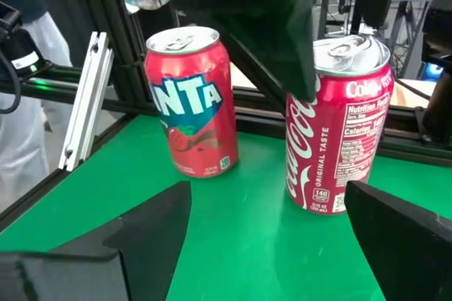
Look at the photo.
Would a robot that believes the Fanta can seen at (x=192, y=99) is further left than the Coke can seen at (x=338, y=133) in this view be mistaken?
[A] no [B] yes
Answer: A
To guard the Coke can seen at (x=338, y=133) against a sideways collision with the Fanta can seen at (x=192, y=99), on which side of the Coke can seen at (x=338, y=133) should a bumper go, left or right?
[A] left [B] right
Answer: A
